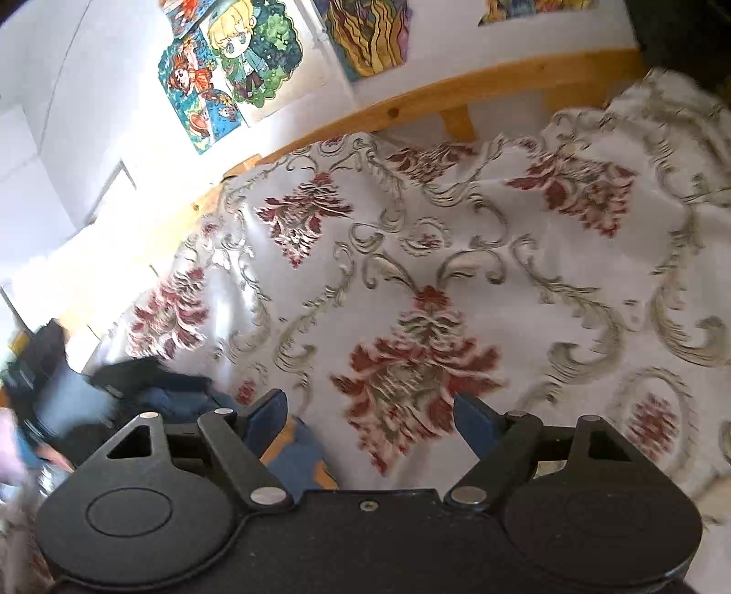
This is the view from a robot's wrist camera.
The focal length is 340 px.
Operator: What's the z-distance of pixel [222, 295] from the camera? A rough figure will do. Write numbers in words.
Robot: forty-six centimetres
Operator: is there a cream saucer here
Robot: no
Operator: Where in the image can you see the wooden bed rail?
Robot: [457, 98]
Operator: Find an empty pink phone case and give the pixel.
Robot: can't see any empty pink phone case
Operator: Let me know the depth of pixel [452, 245]. A rough figure will do. Write numbers in words.
Robot: thirty-five centimetres
